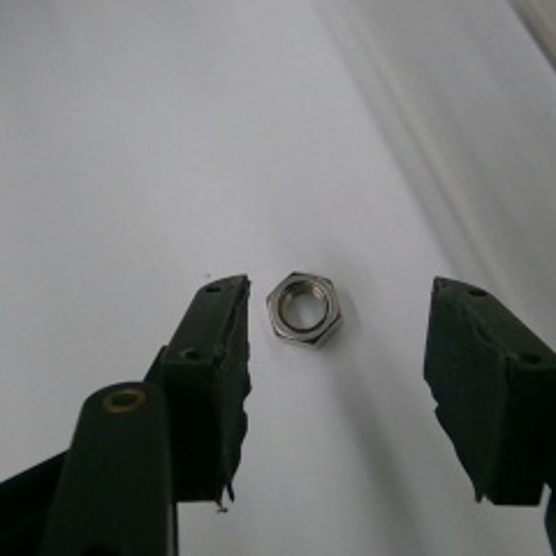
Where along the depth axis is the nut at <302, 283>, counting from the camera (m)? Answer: Roughly 0.160 m
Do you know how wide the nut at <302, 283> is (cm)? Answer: Roughly 2.2 cm
